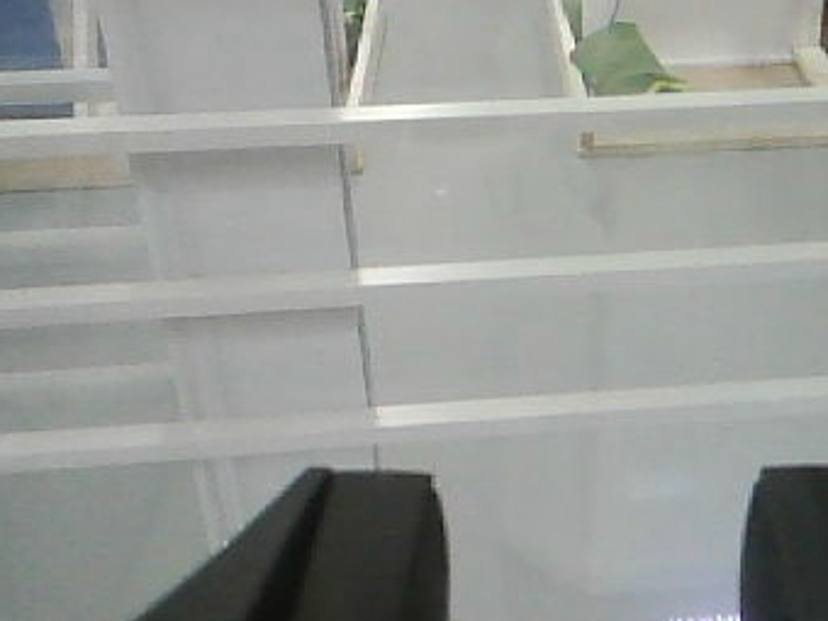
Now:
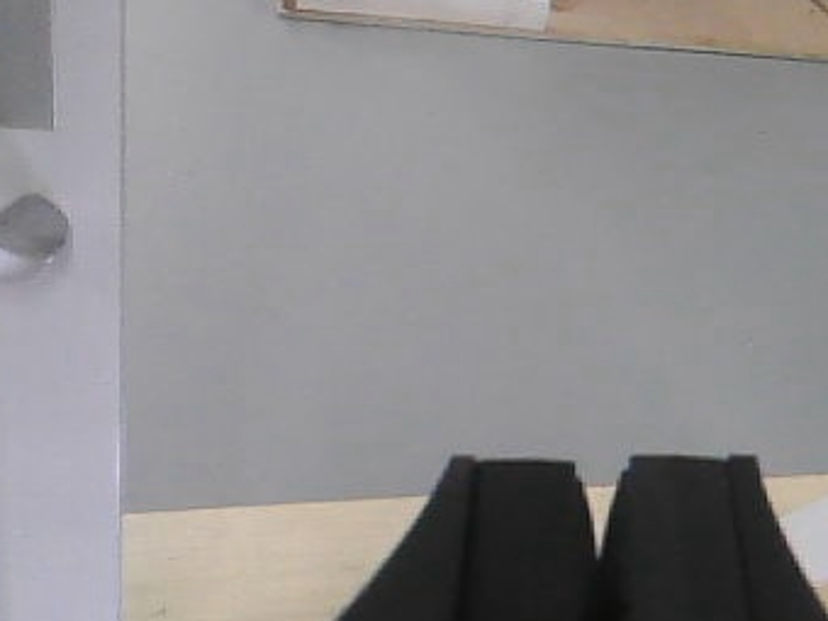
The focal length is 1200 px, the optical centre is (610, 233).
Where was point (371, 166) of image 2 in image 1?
[681, 304]
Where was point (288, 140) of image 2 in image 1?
[599, 284]
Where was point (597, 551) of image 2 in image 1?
on the gripper
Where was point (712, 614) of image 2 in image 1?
on the gripper
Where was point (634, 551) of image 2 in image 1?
on the gripper
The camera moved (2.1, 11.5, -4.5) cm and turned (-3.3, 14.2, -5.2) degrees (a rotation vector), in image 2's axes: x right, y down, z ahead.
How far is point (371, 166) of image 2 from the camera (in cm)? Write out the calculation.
Same point in image 1: (681, 304)
Lens distortion: small
With the camera's turn undone = (681, 304) rotated by (3.3, -14.2, 5.2) degrees = (378, 228)
Shift in y = 228 - 166 = 62 px
Pixels from centre = 228 - 233 = -5 px
Depth = (focal length * move down - pixels from centre * move ahead) / shift = (1200 * 11.5 - (-5) * (-4.5)) / 62 = (13800 - 22.5) / 62 = 13777.5 / 62 = 222.2 cm
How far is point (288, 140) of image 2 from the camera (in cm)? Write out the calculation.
Same point in image 1: (599, 284)
Lens distortion: small
With the camera's turn undone = (599, 284) rotated by (3.3, -14.2, 5.2) degrees = (293, 200)
Shift in y = 200 - 140 = 60 px
Pixels from centre = 200 - 233 = -33 px
Depth = (focal length * move down - pixels from centre * move ahead) / shift = (1200 * 11.5 - (-33) * (-4.5)) / 60 = (13800 - 148.5) / 60 = 13651.5 / 60 = 227.5 cm
